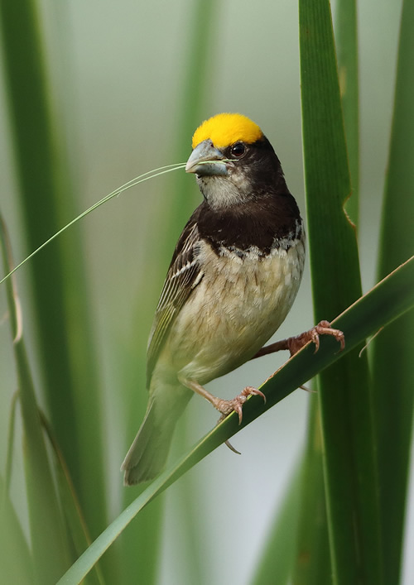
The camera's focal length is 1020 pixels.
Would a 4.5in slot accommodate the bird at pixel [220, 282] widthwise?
yes
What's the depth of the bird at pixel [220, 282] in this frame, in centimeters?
Depth: 33.0cm.
